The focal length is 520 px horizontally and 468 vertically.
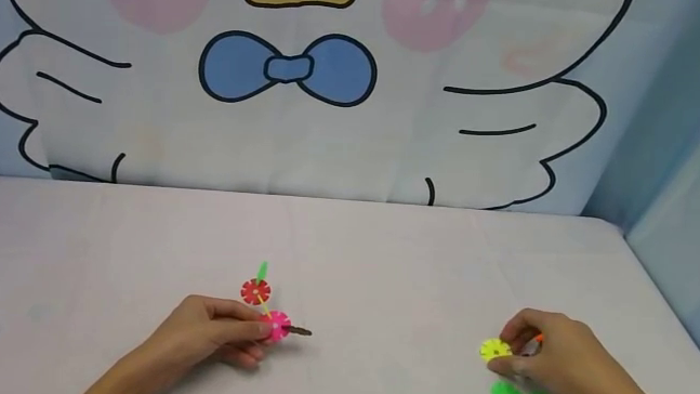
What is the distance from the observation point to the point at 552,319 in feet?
1.877

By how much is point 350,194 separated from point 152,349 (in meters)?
0.395

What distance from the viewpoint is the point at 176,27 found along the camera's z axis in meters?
0.561

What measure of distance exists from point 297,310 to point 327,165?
232 millimetres

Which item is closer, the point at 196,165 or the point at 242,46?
the point at 242,46

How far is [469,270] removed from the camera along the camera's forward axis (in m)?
0.707

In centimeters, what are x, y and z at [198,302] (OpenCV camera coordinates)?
(-15.6, 12.0, 53.0)

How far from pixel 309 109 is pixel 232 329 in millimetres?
322

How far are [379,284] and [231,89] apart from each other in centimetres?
32.5

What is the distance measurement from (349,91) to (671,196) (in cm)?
42.1

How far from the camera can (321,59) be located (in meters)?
0.638

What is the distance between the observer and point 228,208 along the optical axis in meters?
0.719

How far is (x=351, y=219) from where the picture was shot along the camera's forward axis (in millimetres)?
760

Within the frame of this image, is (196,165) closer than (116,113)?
No

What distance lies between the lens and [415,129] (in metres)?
0.711

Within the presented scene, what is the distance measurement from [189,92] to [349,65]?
20.4 centimetres

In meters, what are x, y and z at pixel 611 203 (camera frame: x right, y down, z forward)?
(0.370, 0.008, 0.824)

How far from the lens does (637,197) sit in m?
0.791

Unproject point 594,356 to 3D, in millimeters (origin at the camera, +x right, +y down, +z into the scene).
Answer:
(222, 160, 532)

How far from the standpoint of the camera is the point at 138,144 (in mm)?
686
